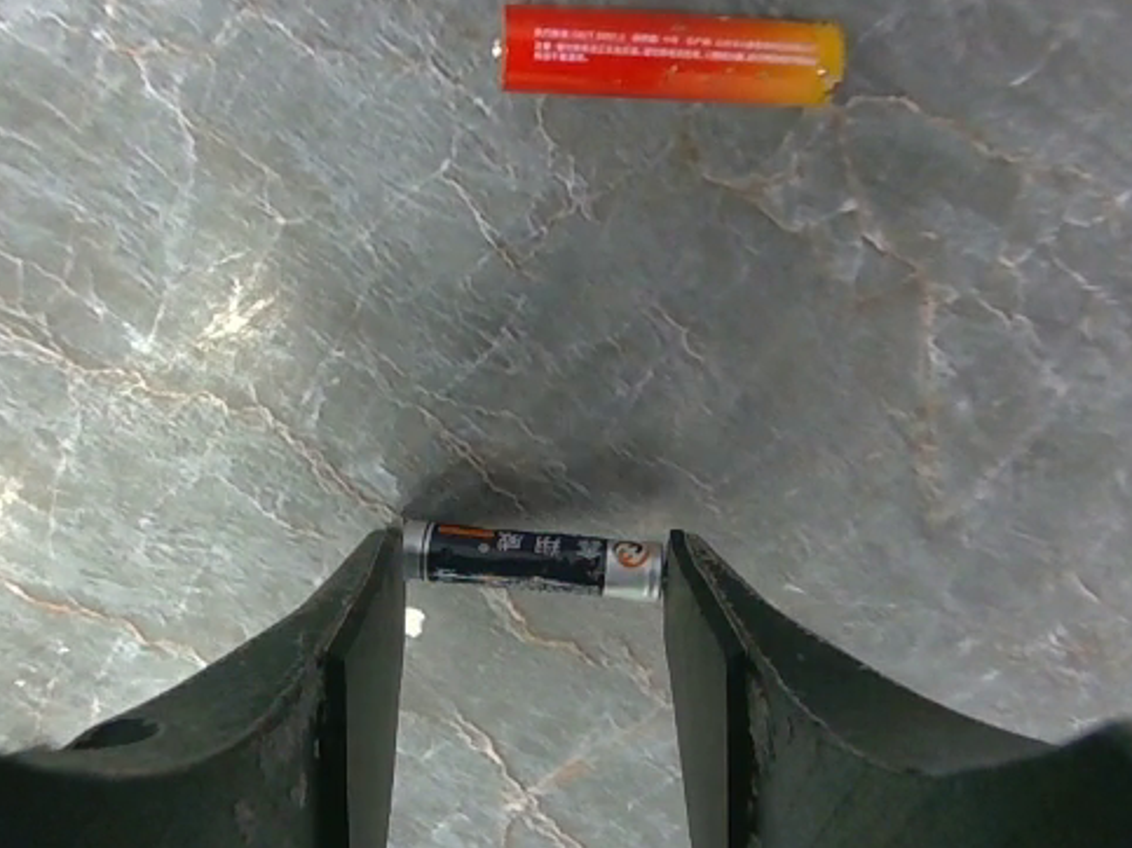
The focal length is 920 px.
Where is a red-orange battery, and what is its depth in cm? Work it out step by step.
Pixel: (566, 50)
Endpoints: (500, 47), (841, 64)
Apparent size = √((841 - 500)² + (64 - 47)²) = 341 px
Actual size ≈ 4.3 cm
Depth = focal length × actual size / apparent size = 920 × 4.3 / 341 = 11.6 cm
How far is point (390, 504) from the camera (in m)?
0.152
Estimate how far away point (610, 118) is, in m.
0.124
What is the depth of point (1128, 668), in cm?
19.5
